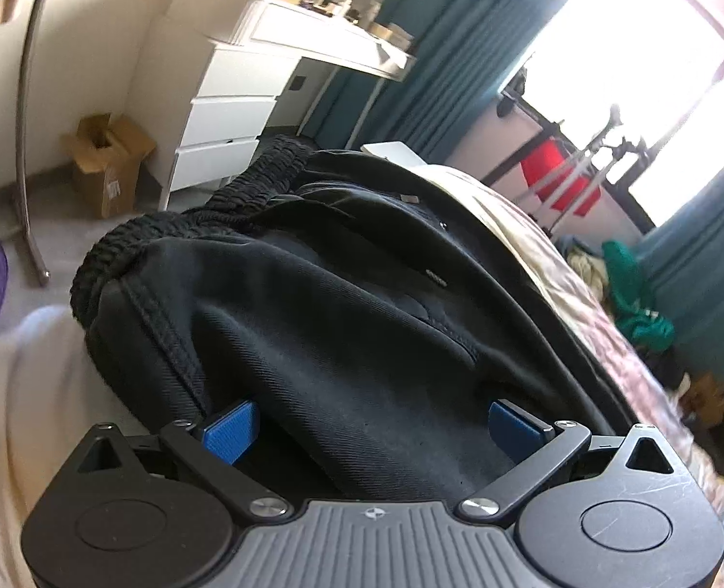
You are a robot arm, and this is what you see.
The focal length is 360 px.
Seen from the camera, the cardboard box at [108, 162] lies at a depth of 84.1 cm.
In the real scene, the cardboard box at [108, 162] and the rack at [561, 182] are separated by 161.5 cm, point to point.
The picture puts the rack at [561, 182] at a depth of 125.1 cm.
Between point [474, 303] and point [207, 405], the distance is 24.4 cm.
From the lens, point [357, 224] is about 31.0 cm away.
The Euclidean distance from point [357, 224] to point [587, 60] measures 203.0 cm.
The real-world distance between point [405, 110] and point [317, 323] is approximately 188.9 cm.
The z-distance from the camera to point [207, 405] is 14.7 cm.
